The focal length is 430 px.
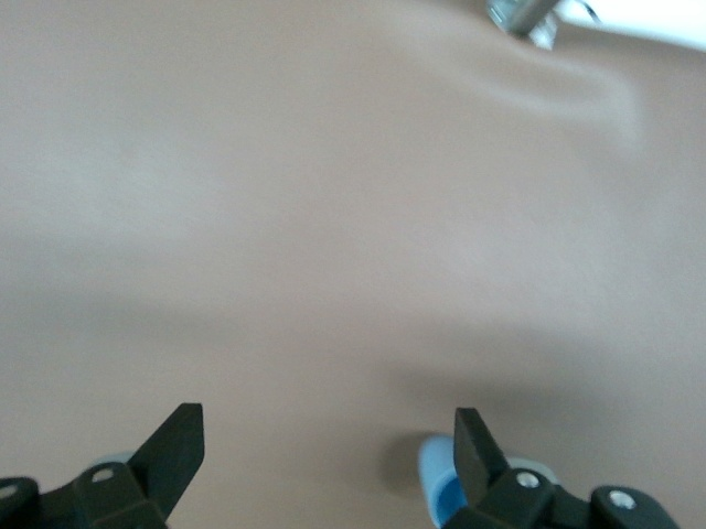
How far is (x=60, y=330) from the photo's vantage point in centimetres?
47.8

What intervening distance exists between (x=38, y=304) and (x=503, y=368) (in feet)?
1.77

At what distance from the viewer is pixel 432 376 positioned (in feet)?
1.66

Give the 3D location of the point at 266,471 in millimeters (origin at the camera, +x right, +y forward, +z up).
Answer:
(-106, 499, -237)

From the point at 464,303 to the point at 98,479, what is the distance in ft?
1.46

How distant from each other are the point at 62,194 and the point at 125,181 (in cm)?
7.0

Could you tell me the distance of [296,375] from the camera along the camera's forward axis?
496 mm

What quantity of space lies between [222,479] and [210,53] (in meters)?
0.49

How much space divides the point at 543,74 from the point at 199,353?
20.34 inches

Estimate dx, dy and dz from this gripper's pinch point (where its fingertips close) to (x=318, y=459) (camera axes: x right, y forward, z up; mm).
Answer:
(-35, 338, -162)

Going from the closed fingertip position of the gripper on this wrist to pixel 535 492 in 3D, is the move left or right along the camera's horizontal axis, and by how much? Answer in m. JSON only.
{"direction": "right", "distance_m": 0.053}

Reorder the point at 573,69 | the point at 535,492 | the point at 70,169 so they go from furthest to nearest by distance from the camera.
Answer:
1. the point at 573,69
2. the point at 70,169
3. the point at 535,492

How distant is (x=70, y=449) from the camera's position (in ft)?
1.59

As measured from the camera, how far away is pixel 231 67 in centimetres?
47.7

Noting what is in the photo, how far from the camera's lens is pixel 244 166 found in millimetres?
483

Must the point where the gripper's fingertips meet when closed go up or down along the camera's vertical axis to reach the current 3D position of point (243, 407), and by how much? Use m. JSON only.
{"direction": "down", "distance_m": 0.098}

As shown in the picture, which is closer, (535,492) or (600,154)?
(535,492)

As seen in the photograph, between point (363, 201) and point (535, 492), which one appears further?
point (363, 201)

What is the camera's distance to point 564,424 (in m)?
0.52

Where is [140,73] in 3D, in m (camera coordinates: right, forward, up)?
(-0.240, 0.471, 0.218)

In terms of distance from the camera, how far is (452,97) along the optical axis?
19.45 inches

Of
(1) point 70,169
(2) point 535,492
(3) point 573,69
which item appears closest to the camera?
(2) point 535,492

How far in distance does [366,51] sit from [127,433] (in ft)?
1.70

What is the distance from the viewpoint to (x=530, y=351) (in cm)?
51.3

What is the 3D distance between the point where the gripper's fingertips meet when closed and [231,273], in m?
0.35

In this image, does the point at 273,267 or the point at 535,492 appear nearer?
the point at 535,492

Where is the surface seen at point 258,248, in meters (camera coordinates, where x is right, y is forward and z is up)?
(-0.111, 0.488, 0.024)
